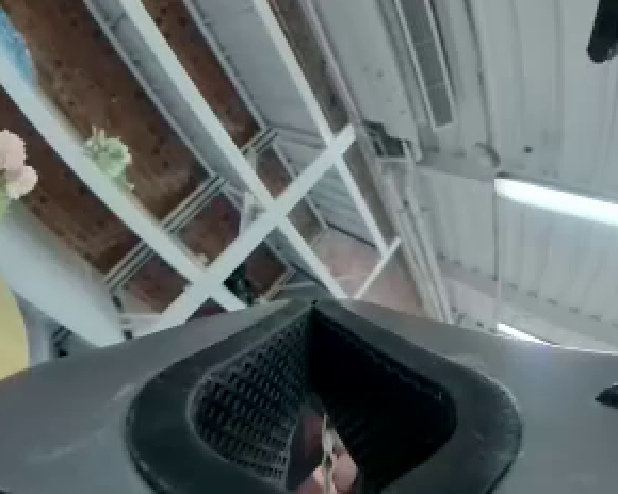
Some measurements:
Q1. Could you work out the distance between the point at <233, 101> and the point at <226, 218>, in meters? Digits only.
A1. 0.733

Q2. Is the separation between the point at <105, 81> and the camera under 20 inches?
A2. No

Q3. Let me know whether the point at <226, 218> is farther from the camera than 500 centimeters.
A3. No

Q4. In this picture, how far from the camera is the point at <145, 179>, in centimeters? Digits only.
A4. 158.2

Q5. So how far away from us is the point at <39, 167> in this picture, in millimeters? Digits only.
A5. 1210

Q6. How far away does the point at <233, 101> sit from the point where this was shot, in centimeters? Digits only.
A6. 167.9

